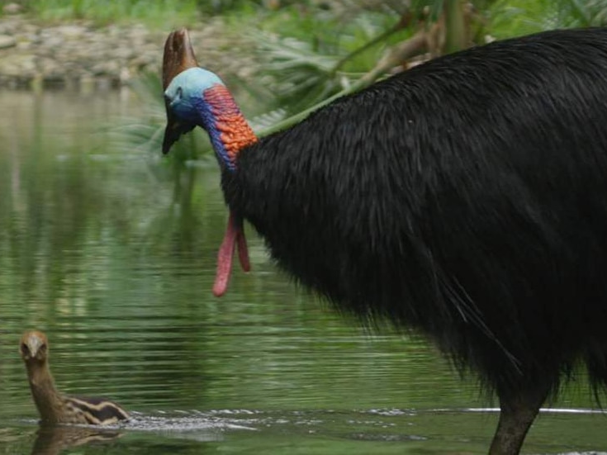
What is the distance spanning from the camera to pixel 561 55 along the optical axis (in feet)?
17.5

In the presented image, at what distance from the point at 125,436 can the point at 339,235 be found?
4.27ft

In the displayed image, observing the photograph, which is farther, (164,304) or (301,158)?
(164,304)

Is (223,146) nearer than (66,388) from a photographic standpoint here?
Yes

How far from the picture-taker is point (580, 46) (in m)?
5.36

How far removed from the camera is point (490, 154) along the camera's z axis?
5.16 m

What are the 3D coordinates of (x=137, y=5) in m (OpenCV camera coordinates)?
(-2.23, -2.99, 27.75)

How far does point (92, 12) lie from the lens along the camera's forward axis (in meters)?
28.3

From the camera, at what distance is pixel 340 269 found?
17.4 feet

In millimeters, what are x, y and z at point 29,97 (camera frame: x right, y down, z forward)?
(-3302, -1572, 24855)

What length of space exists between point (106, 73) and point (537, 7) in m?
15.0

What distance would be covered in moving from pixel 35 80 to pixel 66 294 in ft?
59.4

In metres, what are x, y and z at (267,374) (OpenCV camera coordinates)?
(-0.12, 0.50, 7.08)

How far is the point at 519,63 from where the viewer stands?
535 cm

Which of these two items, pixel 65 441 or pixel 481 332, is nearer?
pixel 481 332

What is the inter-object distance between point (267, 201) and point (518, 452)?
0.97 m

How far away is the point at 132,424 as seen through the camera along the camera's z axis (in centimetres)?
633

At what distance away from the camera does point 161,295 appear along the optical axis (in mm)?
9106

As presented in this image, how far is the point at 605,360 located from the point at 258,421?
1274 millimetres

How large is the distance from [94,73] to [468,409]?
20860 millimetres

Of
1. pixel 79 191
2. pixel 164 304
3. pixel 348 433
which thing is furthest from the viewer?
pixel 79 191

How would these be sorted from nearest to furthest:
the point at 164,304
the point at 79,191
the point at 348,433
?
the point at 348,433, the point at 164,304, the point at 79,191

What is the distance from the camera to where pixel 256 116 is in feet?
43.1
